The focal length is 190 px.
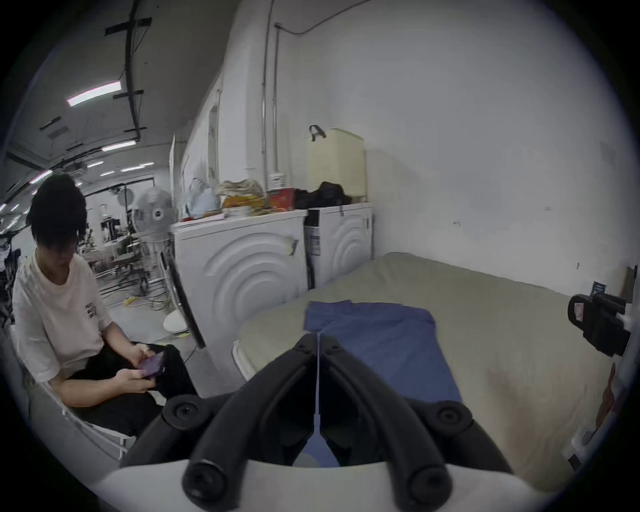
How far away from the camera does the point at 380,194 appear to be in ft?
4.407

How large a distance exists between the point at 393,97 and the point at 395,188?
731 mm

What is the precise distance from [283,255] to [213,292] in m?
0.327

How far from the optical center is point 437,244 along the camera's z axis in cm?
113.1

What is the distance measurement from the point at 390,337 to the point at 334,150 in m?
1.035

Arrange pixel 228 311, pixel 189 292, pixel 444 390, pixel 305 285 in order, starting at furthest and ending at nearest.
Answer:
pixel 305 285
pixel 228 311
pixel 189 292
pixel 444 390

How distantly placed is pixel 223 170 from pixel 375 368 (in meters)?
2.249

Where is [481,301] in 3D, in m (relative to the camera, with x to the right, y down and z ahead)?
(0.685, 0.190, 0.596)

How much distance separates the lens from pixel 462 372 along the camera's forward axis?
325 millimetres

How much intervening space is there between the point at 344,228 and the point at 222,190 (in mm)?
760

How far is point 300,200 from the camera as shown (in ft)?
3.227

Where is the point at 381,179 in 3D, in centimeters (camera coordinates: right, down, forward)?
(46.2, -58.5, 130.7)

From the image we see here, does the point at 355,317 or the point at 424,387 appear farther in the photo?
the point at 355,317

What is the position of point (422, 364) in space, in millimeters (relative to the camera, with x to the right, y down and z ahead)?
(262, 274, 387)

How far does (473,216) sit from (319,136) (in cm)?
110.3

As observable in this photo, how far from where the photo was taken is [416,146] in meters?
1.044

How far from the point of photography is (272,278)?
2.546 feet

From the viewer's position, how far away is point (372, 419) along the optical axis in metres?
0.044

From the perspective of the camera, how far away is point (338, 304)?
0.680 m

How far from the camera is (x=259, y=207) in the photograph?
821mm

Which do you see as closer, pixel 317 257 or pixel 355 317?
pixel 355 317

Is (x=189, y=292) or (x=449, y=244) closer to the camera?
(x=189, y=292)

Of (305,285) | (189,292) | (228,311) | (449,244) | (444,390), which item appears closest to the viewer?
(444,390)
